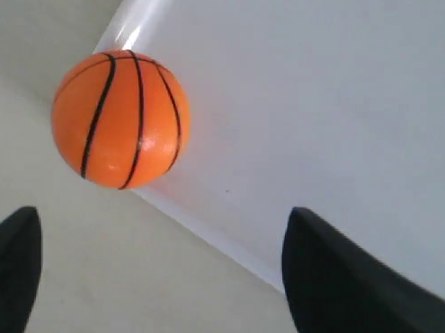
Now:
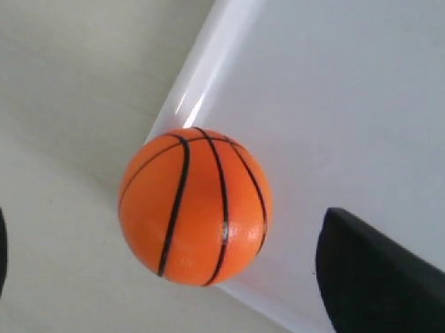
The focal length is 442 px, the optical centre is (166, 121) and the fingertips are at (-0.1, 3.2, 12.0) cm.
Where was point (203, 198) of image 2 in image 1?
[122, 109]
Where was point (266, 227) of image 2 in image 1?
[180, 142]
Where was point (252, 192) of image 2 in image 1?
[169, 109]
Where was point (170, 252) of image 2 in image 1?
[90, 156]
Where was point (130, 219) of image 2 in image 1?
[59, 125]
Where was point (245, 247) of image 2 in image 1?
[159, 157]
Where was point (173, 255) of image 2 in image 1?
[93, 159]
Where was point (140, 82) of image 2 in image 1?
[87, 9]
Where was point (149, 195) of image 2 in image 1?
[75, 103]
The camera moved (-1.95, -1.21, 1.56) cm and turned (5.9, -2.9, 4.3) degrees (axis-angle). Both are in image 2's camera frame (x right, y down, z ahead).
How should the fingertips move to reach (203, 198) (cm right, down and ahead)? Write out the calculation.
Same point in image 1: (122, 109)
Lens distortion: small
With the camera's turn undone = (122, 109) rotated by (-5.9, 2.9, -4.3) degrees = (145, 157)
Disparity in x = 145 - 203 = -58 px
Pixels from centre = 145 - 166 = -21 px
Depth = (focal length * move right - pixels from centre * move ahead) / disparity = (442 * (-1.95) - (-21) * 1.56) / (-58) = (-861.9 - (-32.76)) / (-58) = -829.14 / (-58) = 14.3 cm
Right of the camera = (x - centre x) * depth / focal length = (203 - 166) * 14.3 / 442 = 1.2 cm
Down from the camera = (y - centre y) * depth / focal length = (198 - 121) * 14.3 / 442 = 2.5 cm
From the fingertips = (right, down, depth) - fingertips = (1.2, 2.5, 14.3) - (-0.1, 3.2, 12.0) = (1.3, -0.7, 2.3) cm
Would closing now pinch that exact spot? no
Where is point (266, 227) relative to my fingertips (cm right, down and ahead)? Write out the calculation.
Same point in image 1: (180, 142)
Lens distortion: small
With the camera's turn undone = (180, 142) rotated by (-5.9, 2.9, -4.3) degrees = (206, 186)
Disparity in x = 206 - 266 = -60 px
Pixels from centre = 206 - 166 = 40 px
Depth = (focal length * move right - pixels from centre * move ahead) / disparity = (442 * (-1.95) - 40 * 1.56) / (-60) = (-861.9 - 62.4) / (-60) = -924.3 / (-60) = 15.4 cm
Right of the camera = (x - centre x) * depth / focal length = (266 - 166) * 15.4 / 442 = 3.5 cm
Down from the camera = (y - centre y) * depth / focal length = (227 - 121) * 15.4 / 442 = 3.7 cm
From the fingertips = (right, down, depth) - fingertips = (3.5, 3.7, 15.4) - (-0.1, 3.2, 12.0) = (3.6, 0.5, 3.4) cm
Would closing now pinch that exact spot? no
